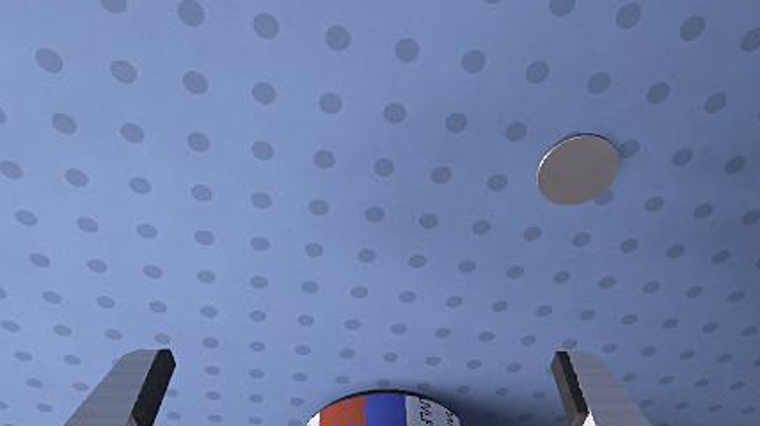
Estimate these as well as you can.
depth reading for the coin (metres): 0.145
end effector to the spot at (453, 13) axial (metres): 0.060
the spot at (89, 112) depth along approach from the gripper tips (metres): 0.059
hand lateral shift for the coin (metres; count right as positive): 0.061
